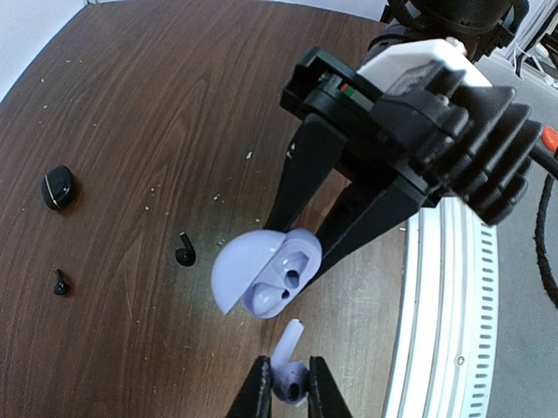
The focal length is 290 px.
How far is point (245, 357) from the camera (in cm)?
24.2
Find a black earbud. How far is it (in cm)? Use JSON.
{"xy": [185, 254], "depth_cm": 26.2}
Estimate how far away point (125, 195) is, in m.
0.291
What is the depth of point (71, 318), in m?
0.238
